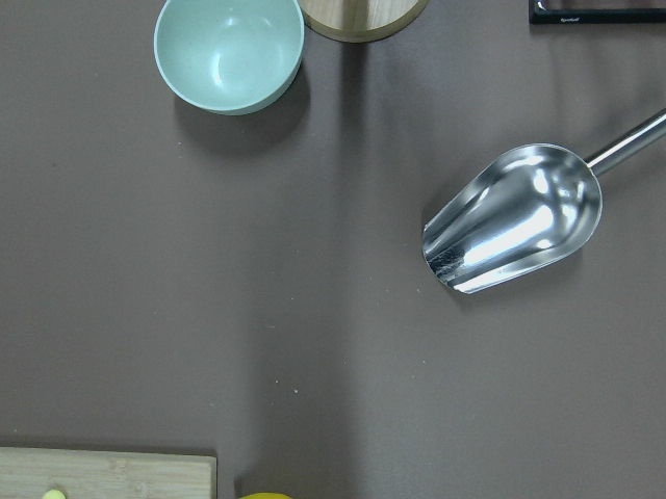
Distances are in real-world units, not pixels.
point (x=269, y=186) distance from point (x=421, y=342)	8 inches
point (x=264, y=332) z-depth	18 inches
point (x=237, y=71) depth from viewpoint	18 inches
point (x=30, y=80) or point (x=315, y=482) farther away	point (x=30, y=80)
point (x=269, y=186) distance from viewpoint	18 inches
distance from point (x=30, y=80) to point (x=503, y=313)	21 inches
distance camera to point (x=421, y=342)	17 inches
